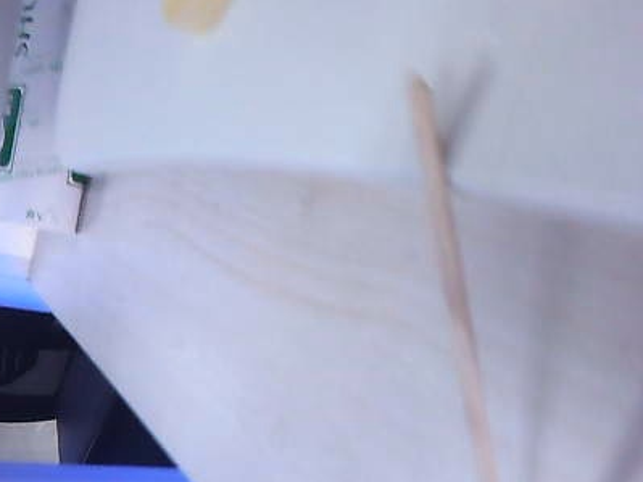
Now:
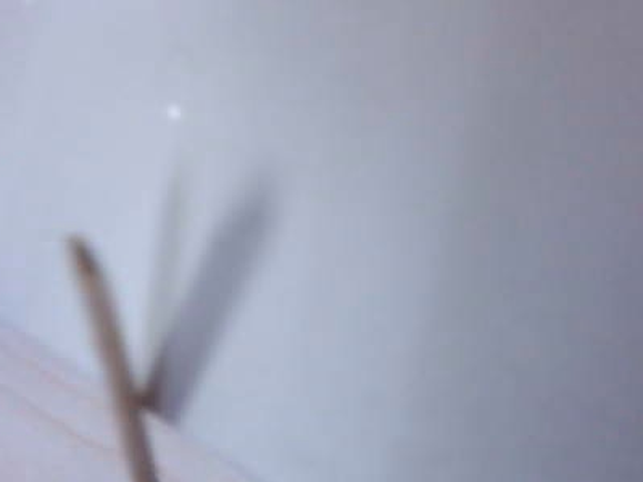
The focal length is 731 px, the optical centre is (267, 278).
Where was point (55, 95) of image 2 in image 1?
[403, 38]
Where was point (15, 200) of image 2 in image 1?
[365, 102]
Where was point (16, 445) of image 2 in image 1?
[269, 320]
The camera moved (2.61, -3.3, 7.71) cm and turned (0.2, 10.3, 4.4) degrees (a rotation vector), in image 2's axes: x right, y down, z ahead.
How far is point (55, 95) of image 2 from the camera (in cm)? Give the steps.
In image 1: (403, 38)
Lens distortion: small
Corrected for the turn = (403, 38) rotated by (-0.2, -10.3, -4.4) degrees = (252, 40)
Disparity in x = 252 - 55 = 197 px
Pixels from centre = 252 - 267 = -15 px
Depth = (focal length * move right - pixels from centre * move ahead) / disparity = (731 * 2.61 - (-15) * 7.71) / 197 = (1907.91 - (-115.65)) / 197 = 2023.56 / 197 = 10.3 cm
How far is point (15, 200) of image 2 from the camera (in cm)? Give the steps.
In image 1: (365, 102)
Lens distortion: small
Corrected for the turn = (365, 102) rotated by (-0.2, -10.3, -4.4) degrees = (220, 104)
Disparity in x = 220 - 15 = 205 px
Pixels from centre = 220 - 267 = -47 px
Depth = (focal length * move right - pixels from centre * move ahead) / disparity = (731 * 2.61 - (-47) * 7.71) / 205 = (1907.91 - (-362.37)) / 205 = 2270.28 / 205 = 11.1 cm
